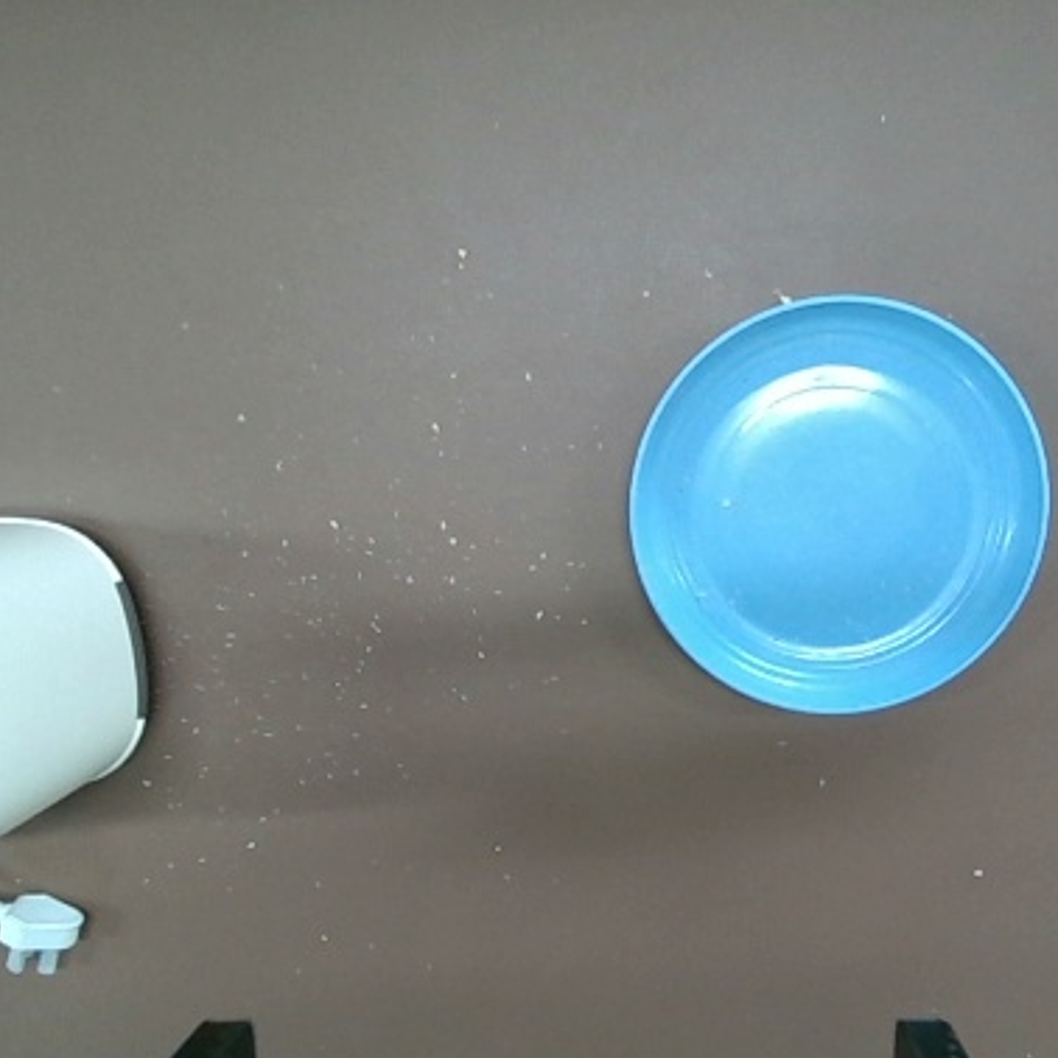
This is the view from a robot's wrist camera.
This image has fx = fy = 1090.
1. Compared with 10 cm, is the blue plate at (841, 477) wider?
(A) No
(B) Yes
(B) Yes
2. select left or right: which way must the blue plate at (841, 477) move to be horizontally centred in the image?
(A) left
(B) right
(A) left
